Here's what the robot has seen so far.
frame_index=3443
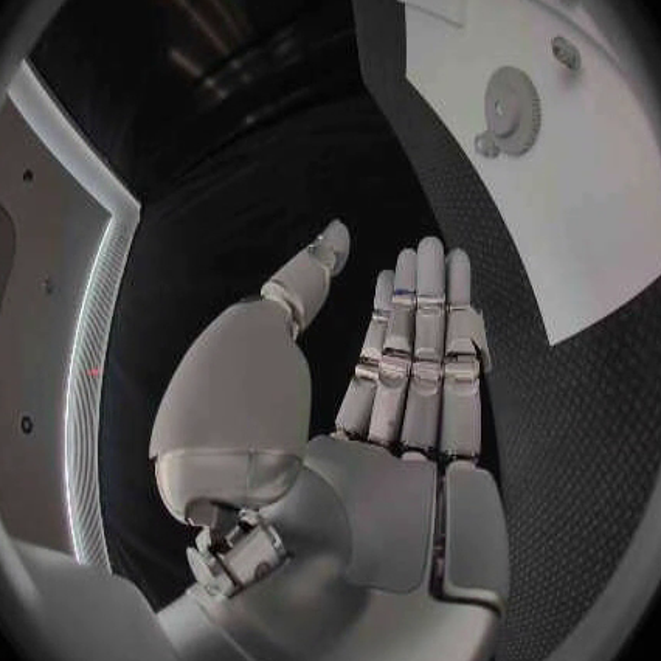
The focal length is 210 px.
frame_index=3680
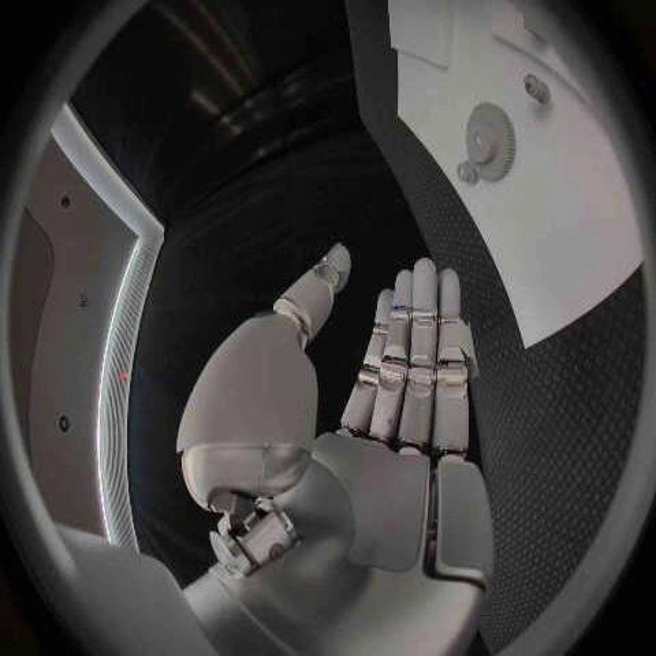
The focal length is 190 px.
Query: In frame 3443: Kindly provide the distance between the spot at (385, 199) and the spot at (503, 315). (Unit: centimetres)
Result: 53.5
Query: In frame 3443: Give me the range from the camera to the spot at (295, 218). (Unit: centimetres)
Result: 66.4
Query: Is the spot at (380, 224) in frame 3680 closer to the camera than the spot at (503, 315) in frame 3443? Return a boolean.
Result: False
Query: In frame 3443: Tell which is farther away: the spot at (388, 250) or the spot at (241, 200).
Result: spot at (241, 200)
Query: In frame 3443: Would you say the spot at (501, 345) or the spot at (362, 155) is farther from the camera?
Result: spot at (362, 155)
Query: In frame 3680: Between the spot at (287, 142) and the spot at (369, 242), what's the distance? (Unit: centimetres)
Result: 67.8
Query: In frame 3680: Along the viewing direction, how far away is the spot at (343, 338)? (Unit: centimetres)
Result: 54.4
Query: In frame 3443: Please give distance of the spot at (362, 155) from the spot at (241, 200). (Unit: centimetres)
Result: 48.2
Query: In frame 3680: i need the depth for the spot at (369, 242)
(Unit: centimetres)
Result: 60.7
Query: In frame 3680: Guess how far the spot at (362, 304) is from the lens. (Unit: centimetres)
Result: 55.2
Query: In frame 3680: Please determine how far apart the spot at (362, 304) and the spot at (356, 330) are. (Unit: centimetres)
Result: 6.7
